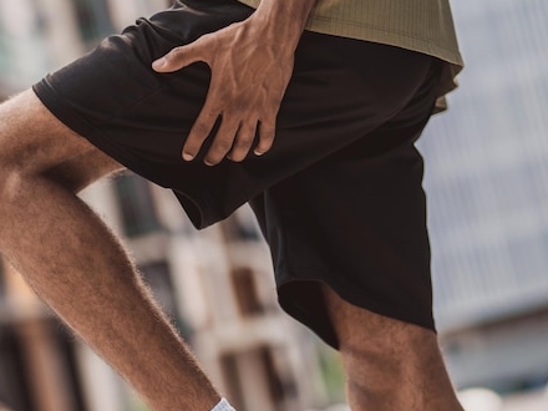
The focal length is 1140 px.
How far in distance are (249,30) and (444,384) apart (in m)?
0.67

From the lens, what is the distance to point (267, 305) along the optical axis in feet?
139

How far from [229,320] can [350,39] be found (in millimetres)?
33686

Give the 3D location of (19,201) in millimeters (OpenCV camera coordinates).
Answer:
(-344, -6, 1527)

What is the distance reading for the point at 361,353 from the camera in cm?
191

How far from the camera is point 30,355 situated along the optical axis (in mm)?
21811

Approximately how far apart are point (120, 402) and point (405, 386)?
72.3ft

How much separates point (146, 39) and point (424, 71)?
44cm

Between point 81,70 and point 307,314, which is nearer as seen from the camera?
point 81,70

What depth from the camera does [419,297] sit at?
1.88 meters

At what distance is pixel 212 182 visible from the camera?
167 cm

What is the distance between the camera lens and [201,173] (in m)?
1.67

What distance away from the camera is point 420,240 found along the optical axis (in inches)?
75.2

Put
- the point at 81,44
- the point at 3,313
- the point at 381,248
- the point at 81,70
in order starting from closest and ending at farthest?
1. the point at 81,70
2. the point at 381,248
3. the point at 3,313
4. the point at 81,44

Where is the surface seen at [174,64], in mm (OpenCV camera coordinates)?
(-135, -193, 1555)

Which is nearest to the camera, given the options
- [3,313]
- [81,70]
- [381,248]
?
[81,70]

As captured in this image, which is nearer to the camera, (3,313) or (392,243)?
(392,243)

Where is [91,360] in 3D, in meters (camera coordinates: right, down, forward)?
(-3.77, 3.20, 23.37)

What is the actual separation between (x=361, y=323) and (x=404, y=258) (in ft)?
0.43

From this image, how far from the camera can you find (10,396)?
2069 cm

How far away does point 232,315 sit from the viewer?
3570cm

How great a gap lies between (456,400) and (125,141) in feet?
2.34

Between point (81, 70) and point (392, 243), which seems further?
point (392, 243)
